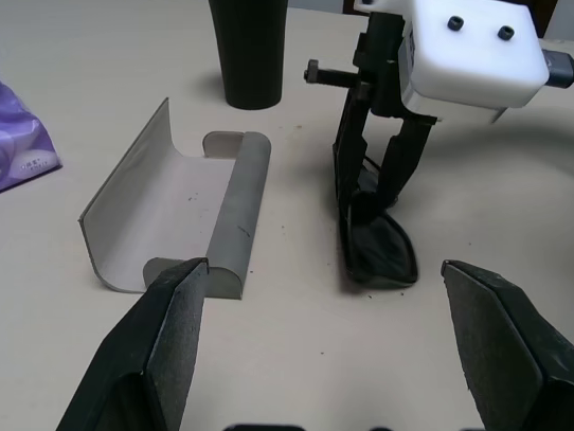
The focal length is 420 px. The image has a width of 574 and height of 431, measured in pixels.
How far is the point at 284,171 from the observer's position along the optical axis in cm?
33.8

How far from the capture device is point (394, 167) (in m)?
0.265

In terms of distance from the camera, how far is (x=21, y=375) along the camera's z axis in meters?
0.198

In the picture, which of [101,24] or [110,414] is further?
[101,24]

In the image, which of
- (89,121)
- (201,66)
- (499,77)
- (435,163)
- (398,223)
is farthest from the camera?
(201,66)

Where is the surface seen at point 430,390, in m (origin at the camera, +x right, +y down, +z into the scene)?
(0.067, 0.082, 0.192)

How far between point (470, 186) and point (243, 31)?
23.4 cm

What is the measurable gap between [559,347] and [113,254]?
0.226 m

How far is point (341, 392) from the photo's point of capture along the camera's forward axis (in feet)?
0.627

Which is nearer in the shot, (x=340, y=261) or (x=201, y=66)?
(x=340, y=261)

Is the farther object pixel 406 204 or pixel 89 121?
pixel 89 121

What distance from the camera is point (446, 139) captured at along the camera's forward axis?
1.234 feet

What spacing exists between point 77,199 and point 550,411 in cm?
31.4

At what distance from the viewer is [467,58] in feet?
0.538

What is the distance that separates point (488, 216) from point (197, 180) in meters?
0.215

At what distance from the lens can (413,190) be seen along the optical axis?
1.036 ft

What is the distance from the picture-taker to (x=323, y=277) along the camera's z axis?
0.813ft

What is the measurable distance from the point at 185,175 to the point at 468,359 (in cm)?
26.8

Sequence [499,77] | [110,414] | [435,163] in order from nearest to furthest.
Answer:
[110,414] → [499,77] → [435,163]

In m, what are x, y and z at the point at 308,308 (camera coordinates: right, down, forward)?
(0.012, 0.051, 0.230)

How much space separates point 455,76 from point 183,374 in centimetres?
14.5

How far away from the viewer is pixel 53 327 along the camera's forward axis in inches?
8.65

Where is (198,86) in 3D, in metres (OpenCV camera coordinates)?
(-0.100, -0.147, 0.474)
